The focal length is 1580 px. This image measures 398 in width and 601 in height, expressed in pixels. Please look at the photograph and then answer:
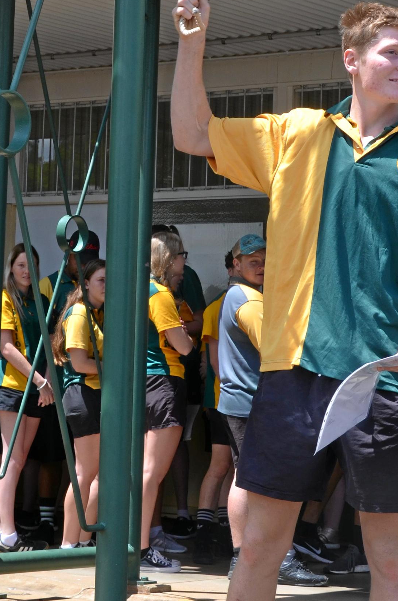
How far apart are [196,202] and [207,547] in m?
3.04

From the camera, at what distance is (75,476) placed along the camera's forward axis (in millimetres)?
5629

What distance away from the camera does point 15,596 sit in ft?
26.3

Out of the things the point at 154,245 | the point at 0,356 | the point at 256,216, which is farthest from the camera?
the point at 256,216

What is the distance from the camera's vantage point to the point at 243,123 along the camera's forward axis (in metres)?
4.60

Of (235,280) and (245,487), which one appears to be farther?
(235,280)

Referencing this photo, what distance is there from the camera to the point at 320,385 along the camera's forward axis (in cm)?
437

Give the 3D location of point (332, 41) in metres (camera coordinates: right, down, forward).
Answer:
(1.02, -1.97, 11.92)

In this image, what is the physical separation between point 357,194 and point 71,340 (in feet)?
16.2

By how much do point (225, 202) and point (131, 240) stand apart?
747cm

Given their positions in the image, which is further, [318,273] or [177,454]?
[177,454]

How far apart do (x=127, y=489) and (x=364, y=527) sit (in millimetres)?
1022

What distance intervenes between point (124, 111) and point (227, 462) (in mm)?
5914

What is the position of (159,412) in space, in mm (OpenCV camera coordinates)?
(-238, 673, 9643)

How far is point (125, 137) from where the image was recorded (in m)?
4.98

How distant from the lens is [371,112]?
4495 mm

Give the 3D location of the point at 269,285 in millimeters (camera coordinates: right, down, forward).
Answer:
(200, -45, 4535)

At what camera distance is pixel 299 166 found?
4.52 metres

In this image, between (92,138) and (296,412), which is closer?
(296,412)

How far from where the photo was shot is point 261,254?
882 centimetres

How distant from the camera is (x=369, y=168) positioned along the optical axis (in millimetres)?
4440

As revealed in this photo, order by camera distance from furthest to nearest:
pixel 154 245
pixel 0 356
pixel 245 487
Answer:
pixel 154 245 → pixel 0 356 → pixel 245 487

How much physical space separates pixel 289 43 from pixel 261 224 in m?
1.42
